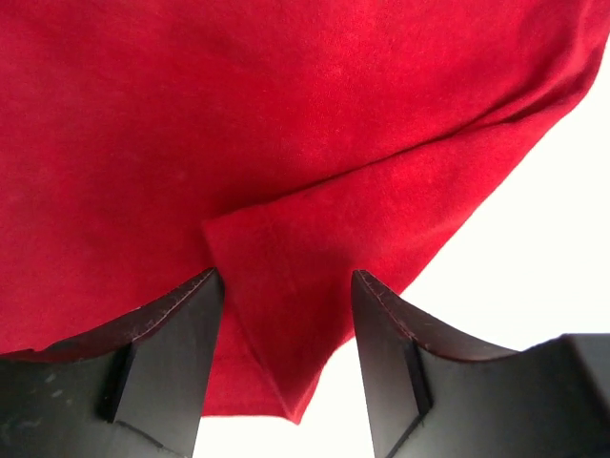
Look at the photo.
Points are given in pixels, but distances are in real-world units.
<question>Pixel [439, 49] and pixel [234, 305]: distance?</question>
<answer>5.1 inches.</answer>
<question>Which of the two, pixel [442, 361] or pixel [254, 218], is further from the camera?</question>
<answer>Pixel [254, 218].</answer>
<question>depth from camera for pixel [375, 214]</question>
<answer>5.8 inches.</answer>
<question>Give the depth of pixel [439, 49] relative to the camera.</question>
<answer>5.7 inches.</answer>
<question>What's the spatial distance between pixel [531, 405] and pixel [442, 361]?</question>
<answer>0.7 inches.</answer>
